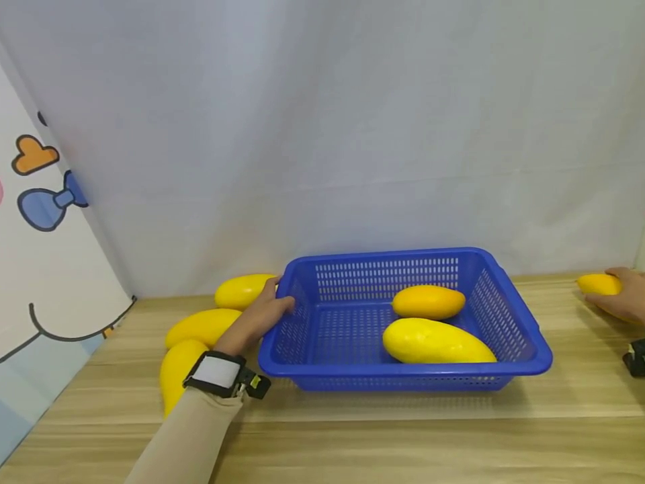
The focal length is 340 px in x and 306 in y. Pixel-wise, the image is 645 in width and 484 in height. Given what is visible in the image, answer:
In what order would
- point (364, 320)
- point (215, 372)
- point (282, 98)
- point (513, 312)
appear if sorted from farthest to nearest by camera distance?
1. point (364, 320)
2. point (282, 98)
3. point (513, 312)
4. point (215, 372)

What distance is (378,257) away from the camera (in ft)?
1.979

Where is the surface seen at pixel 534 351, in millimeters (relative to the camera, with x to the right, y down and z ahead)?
(247, 141, 395)

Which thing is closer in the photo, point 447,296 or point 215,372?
point 215,372

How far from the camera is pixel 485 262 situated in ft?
1.782

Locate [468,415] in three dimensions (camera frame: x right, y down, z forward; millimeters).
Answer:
(187, 246, 436)

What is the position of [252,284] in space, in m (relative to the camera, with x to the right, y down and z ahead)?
(-0.135, 0.092, 0.663)

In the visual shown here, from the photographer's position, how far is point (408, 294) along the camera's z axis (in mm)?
569

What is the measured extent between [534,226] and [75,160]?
84.2 cm

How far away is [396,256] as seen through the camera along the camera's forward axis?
60.3cm

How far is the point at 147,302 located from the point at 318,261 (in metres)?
0.400

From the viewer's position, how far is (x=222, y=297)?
65.2 centimetres

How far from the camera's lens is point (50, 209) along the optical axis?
0.565 meters

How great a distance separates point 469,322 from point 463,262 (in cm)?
11.1

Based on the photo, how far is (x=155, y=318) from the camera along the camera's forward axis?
0.694 m

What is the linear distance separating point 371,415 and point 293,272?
10.48 inches

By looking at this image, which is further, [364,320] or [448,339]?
[364,320]

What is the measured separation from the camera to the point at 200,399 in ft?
1.277

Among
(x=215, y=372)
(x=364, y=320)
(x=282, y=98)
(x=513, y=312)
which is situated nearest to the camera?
(x=215, y=372)

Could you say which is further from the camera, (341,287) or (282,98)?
(341,287)

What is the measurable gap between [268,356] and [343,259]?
0.252 meters

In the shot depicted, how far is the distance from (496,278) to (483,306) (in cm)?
6.3

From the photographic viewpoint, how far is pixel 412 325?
1.619 feet
